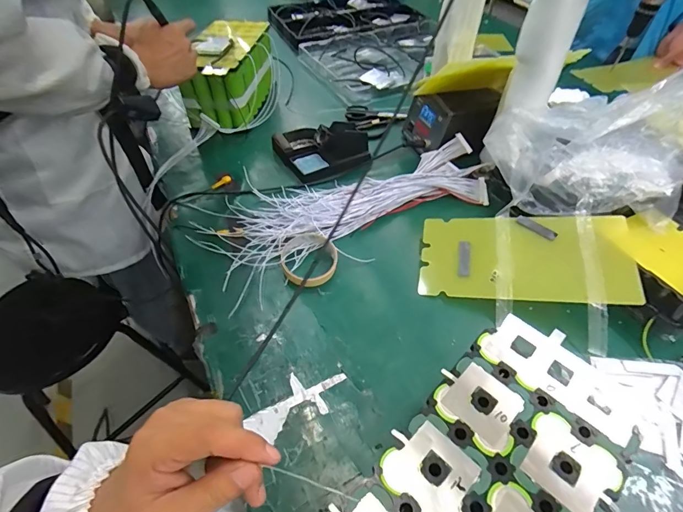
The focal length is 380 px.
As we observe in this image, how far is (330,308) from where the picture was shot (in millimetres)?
539

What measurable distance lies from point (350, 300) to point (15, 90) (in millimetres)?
460

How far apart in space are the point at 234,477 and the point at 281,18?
4.778 ft

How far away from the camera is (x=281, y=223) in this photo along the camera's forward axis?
0.622 m

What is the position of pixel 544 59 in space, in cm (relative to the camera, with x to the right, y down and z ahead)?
(30.7, -29.8, 58.1)

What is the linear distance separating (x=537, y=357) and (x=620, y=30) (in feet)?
3.909

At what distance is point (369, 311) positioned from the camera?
537mm

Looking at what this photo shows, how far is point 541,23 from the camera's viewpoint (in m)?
0.557

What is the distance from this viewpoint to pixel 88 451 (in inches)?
11.26

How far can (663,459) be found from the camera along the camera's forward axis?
0.403 m

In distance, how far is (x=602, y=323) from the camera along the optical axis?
1.565ft

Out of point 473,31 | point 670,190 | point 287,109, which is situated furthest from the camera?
point 287,109

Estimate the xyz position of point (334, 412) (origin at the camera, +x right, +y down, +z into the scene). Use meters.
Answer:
(-0.009, 0.180, 0.442)

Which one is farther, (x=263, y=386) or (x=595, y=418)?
(x=263, y=386)

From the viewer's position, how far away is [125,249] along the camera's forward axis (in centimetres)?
70.5

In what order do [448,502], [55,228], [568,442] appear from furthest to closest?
1. [55,228]
2. [568,442]
3. [448,502]

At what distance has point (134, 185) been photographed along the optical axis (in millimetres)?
690

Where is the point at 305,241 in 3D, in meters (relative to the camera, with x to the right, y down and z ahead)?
(-0.056, -0.023, 0.594)

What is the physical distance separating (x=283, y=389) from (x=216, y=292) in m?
0.172

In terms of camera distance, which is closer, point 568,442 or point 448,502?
point 448,502

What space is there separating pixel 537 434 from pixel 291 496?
0.790 feet

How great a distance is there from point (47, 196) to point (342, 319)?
0.469 meters

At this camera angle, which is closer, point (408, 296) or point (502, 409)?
point (502, 409)
